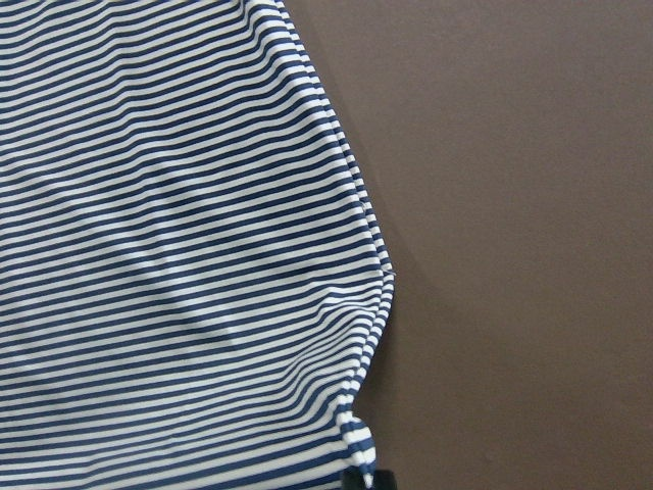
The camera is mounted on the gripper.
Prompt: what is distance of the spot at pixel [288, 141] to the camera
(in centimetres) Leave out the unit.
Response: 24.3

Prompt: What distance is the spot at pixel [386, 29] from the camera at in centimetres? Leave out the unit.
Response: 24.0

Prompt: depth from camera for the spot at pixel [615, 49]
(in centimetres) Leave out the unit.
Response: 21.8

